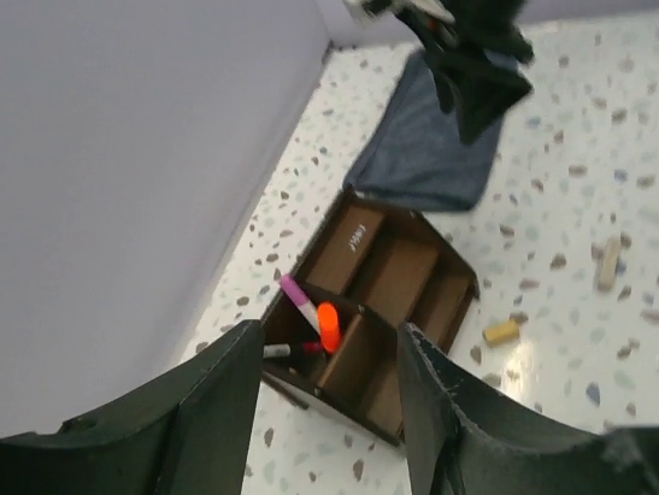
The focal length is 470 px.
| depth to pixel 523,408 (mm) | 81 |
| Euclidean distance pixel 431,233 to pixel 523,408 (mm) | 357 |
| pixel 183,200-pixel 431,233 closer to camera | pixel 431,233 |
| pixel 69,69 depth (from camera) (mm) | 486 |
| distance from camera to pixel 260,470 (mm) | 478 |
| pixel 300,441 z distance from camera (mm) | 480 |
